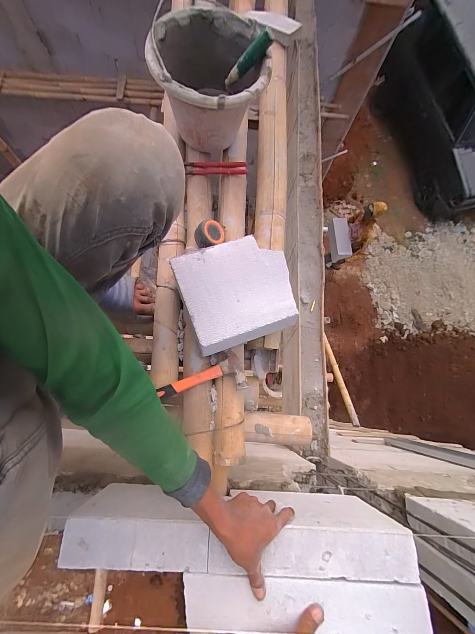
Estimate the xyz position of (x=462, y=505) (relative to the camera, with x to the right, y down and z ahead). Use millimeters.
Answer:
(516, 439, 596)

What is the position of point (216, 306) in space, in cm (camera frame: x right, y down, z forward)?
(-4.4, -1.7, 48.3)

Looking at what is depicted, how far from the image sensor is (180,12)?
1.856 feet

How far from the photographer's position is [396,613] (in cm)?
39.2

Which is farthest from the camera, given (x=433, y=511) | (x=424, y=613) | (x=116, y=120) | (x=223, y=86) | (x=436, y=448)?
(x=436, y=448)

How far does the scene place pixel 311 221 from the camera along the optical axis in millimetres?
1413

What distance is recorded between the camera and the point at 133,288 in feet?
2.02

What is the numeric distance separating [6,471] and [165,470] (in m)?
0.17

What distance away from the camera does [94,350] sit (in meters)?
0.26

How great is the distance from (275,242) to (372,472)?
801 millimetres

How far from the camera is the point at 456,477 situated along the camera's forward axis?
2.798 ft

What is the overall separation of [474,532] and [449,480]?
439 mm

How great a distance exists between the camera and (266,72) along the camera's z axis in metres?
0.57

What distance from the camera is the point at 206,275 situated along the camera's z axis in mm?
509

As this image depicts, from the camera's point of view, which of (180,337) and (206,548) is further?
(180,337)

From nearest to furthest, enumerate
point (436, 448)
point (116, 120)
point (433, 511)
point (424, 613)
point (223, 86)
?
1. point (116, 120)
2. point (424, 613)
3. point (433, 511)
4. point (223, 86)
5. point (436, 448)

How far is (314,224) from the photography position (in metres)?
1.40

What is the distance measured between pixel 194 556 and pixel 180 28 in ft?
3.43

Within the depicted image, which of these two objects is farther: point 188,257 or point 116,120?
point 188,257

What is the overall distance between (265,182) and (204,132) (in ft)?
0.59

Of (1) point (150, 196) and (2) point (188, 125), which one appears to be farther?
(2) point (188, 125)

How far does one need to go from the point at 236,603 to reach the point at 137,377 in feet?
1.34

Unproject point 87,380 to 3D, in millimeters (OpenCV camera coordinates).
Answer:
(-162, 69, 256)
